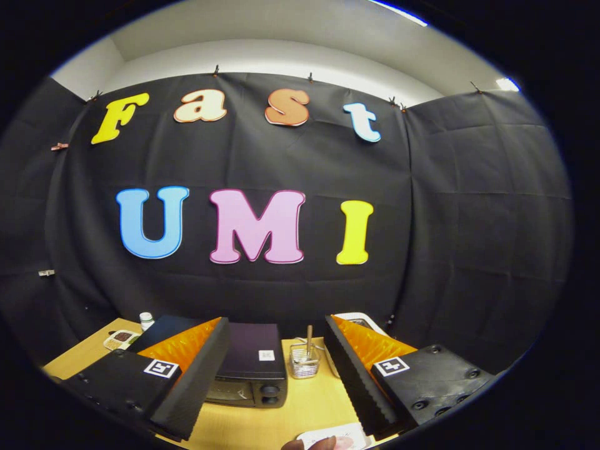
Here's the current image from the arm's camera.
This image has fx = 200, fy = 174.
Question: I need to know which of the point at 145,240 and the point at 455,228 is farther from the camera.
Answer: The point at 455,228.

Question: Would you say the point at 324,305 lies more than 40 cm from where the camera is?
Answer: Yes.

Question: Range to the point at 285,167? Answer in centimetres.
Answer: Approx. 81.0 cm.

Question: what depth is the point at 362,256 at
Answer in centimetres.
Answer: Approx. 90.3 cm.

Question: Estimate the true distance between the point at 436,174 and the point at 145,240. Answer in centimetres.
Answer: Approx. 144.4 cm.

Question: distance camera the point at 436,174
Answer in centimetres.
Answer: Approx. 91.1 cm.

